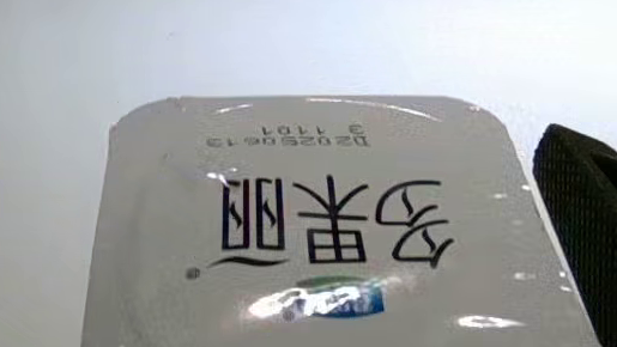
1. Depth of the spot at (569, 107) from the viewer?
About 9.6 inches
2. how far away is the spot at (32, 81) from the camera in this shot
About 9.4 inches
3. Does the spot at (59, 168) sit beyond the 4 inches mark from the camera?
Yes
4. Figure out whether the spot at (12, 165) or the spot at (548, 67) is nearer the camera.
The spot at (12, 165)
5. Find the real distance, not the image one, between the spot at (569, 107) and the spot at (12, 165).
About 6.4 inches
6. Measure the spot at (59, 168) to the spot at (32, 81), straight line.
About 1.9 inches
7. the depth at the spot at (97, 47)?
About 10.1 inches
